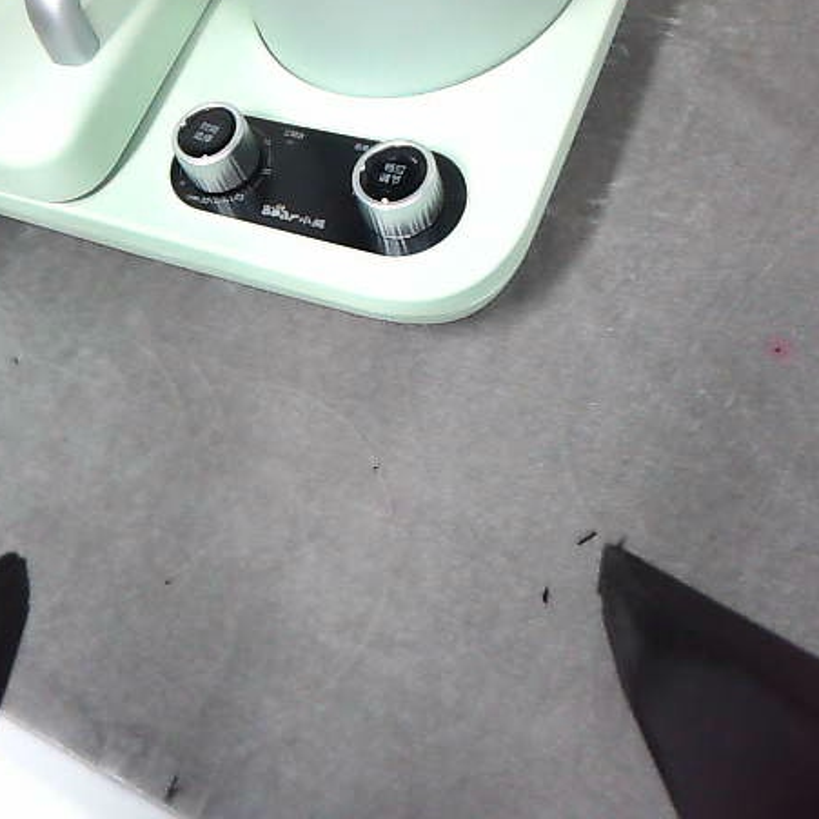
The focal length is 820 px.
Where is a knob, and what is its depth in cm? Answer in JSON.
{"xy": [217, 146], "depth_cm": 34.0}
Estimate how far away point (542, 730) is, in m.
0.292
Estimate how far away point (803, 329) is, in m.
0.323
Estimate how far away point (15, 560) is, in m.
0.123
